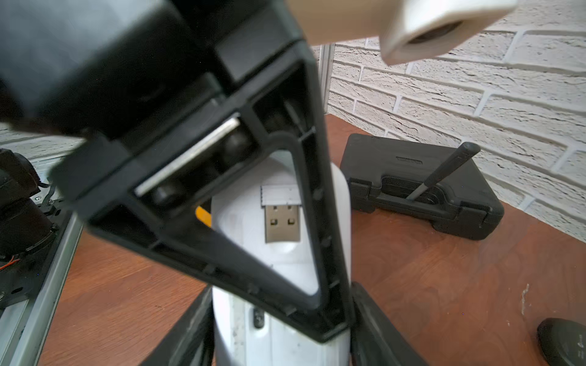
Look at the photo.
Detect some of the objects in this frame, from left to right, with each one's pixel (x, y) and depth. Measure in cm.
black plastic case: [381, 172], 35.9 cm
black handle screwdriver: [465, 151], 23.7 cm

